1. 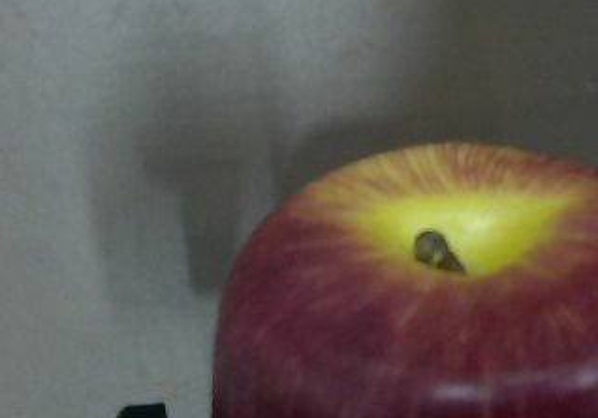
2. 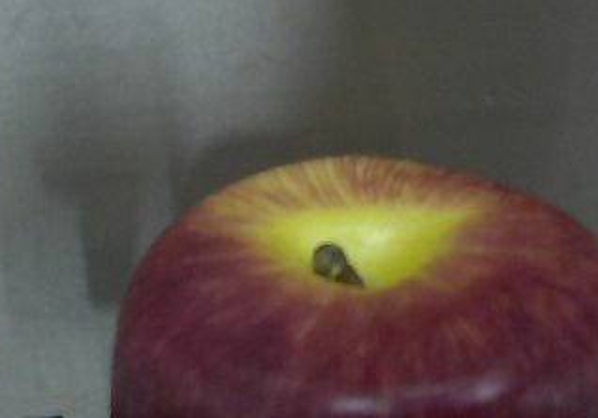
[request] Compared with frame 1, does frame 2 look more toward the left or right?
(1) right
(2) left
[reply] 1
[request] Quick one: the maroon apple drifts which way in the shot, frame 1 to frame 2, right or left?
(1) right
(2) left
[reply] 2
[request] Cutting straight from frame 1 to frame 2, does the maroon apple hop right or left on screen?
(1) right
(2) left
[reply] 2
